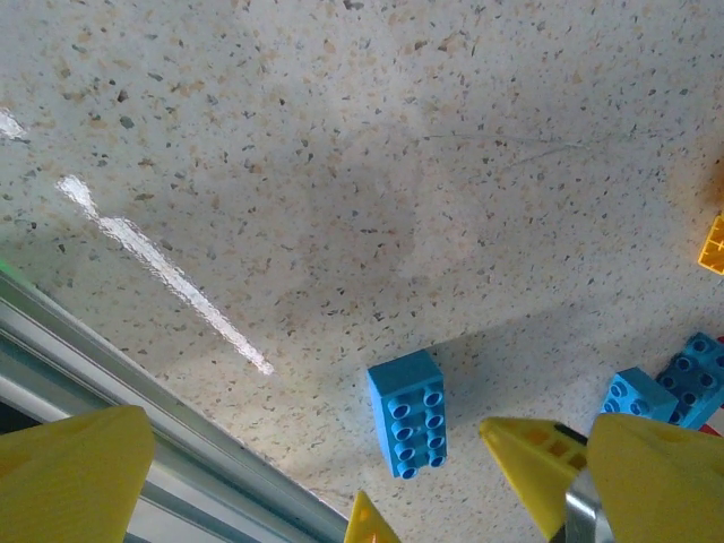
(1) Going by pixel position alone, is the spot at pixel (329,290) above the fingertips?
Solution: yep
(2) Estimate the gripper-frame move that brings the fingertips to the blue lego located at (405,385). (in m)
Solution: right: 0.017m; down: 0.064m; forward: 0.088m
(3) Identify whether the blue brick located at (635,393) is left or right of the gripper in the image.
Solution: right
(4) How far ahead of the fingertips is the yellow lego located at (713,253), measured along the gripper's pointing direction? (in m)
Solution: approx. 0.164m
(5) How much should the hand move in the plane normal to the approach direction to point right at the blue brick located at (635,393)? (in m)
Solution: right: 0.169m; down: 0.122m
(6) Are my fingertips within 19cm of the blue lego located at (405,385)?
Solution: yep
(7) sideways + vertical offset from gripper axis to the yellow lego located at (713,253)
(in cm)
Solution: right: 19.8cm; down: 3.2cm
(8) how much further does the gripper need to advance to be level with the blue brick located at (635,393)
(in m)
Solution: approx. 0.147m
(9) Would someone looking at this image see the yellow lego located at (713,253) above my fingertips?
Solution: yep
